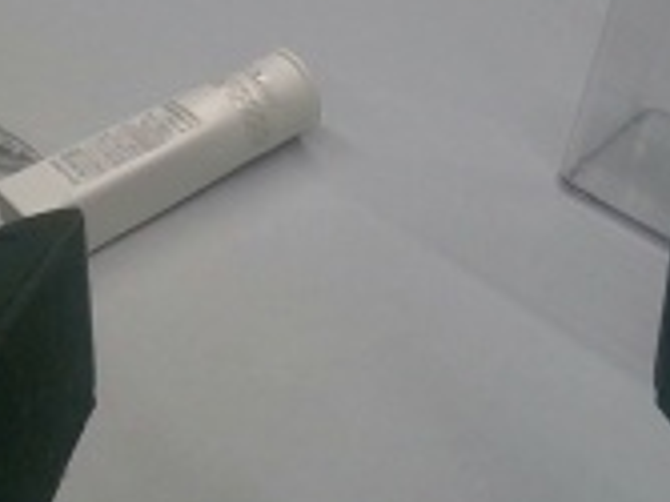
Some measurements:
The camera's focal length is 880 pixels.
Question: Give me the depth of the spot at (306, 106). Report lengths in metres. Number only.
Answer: 0.241

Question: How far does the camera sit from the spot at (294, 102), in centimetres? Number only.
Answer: 23.8

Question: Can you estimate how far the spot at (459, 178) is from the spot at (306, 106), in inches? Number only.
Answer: 1.9

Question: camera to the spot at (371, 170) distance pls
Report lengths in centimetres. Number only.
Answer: 24.8

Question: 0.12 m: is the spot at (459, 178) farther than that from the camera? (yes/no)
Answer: yes

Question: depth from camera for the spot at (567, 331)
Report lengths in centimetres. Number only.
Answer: 21.1

